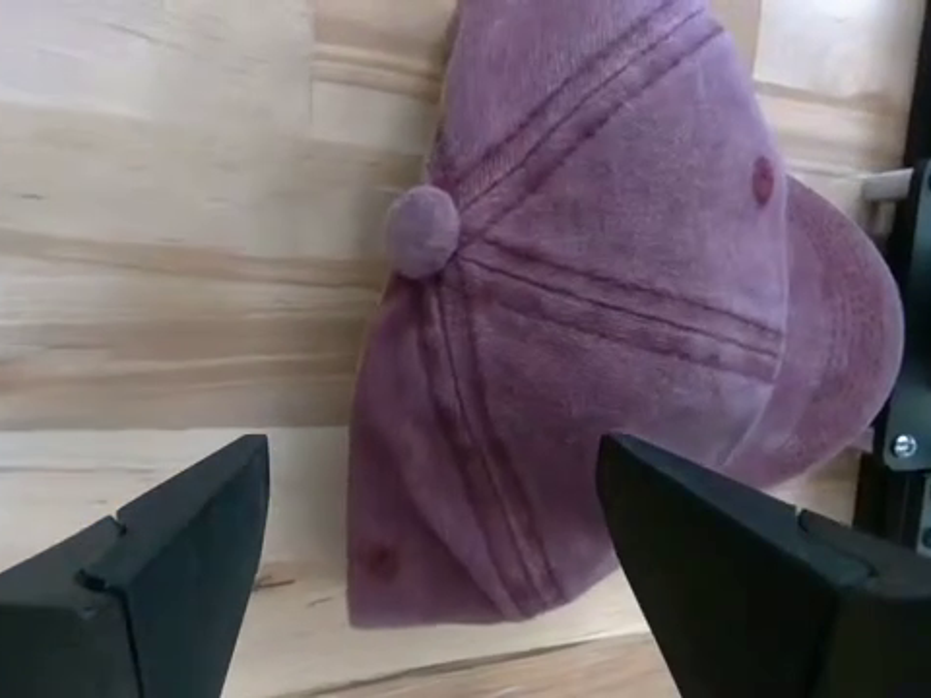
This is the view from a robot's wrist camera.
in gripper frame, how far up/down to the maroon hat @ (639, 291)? Up: 0.022 meters.
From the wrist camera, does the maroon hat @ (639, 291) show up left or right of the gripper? Right.
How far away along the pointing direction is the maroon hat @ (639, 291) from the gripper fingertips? 0.027 meters.
